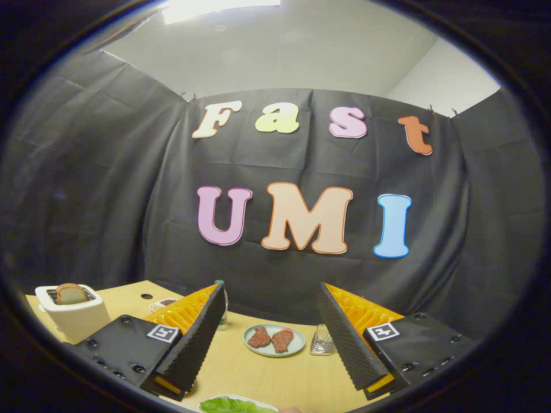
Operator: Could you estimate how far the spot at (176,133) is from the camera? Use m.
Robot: 0.994 m
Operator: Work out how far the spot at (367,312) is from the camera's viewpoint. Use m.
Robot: 0.085 m
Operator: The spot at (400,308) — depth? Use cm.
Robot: 61.1 cm
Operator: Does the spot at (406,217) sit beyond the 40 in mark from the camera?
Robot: no
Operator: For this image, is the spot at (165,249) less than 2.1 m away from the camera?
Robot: yes
